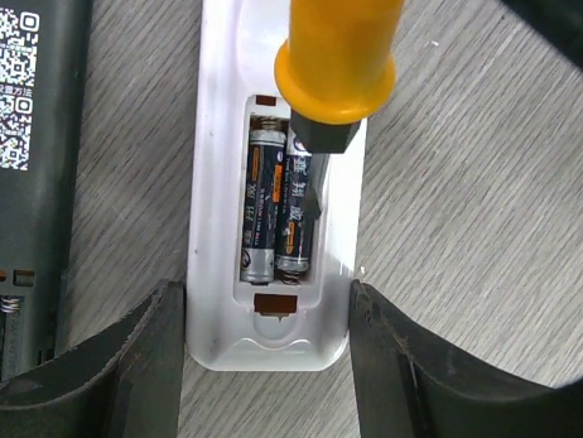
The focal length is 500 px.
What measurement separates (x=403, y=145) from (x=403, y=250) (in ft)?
0.112

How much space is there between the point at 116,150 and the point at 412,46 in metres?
0.097

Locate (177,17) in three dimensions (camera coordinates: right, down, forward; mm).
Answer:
(-34, -59, 146)

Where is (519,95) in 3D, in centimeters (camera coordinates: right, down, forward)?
(7.6, -4.1, 16.7)

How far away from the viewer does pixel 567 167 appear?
0.173 meters

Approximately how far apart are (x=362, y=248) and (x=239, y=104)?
0.203 feet

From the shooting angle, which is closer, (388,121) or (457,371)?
(457,371)

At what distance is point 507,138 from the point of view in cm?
16.8

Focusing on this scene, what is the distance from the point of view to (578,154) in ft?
0.569

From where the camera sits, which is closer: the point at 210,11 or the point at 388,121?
the point at 210,11

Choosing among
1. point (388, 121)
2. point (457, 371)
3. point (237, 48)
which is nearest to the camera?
point (457, 371)

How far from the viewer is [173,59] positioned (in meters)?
0.147

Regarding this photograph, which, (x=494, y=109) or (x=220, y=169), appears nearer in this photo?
(x=220, y=169)

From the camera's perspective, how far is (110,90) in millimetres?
144

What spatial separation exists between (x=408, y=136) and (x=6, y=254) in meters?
0.123

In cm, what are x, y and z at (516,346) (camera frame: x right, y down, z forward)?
(8.0, 4.5, 17.5)

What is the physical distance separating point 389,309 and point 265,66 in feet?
0.232

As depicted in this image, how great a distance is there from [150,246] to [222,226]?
1.11 inches

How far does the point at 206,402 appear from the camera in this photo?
156mm

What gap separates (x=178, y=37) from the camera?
0.147 metres

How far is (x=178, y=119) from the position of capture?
0.148 m

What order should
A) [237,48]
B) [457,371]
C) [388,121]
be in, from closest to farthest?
[457,371] → [237,48] → [388,121]

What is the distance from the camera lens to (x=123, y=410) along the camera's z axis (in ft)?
0.252
